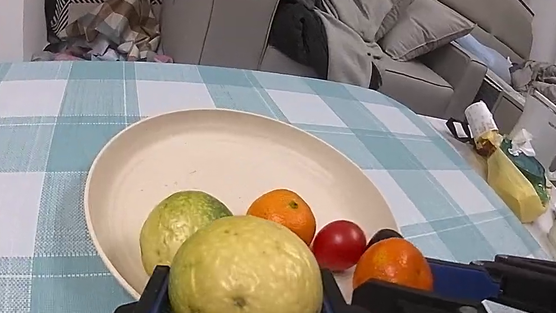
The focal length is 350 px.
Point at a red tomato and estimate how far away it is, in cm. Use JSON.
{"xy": [340, 242], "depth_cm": 18.9}
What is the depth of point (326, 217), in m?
0.24
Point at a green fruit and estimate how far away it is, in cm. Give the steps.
Location: (184, 212)
Edge pixels: (140, 252), (211, 196)
Apparent size = sqrt((211 - 140)^2 + (252 - 196)^2) = 90 px
Real size: about 4.1 cm
Distance = focal length * real size / apparent size = 350 * 4.1 / 90 = 15.9 cm
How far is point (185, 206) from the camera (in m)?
0.15
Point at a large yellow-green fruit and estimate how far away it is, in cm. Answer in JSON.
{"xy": [244, 283], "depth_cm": 9.0}
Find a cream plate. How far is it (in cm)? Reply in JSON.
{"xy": [234, 156], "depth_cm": 26.7}
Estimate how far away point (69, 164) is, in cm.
22.3
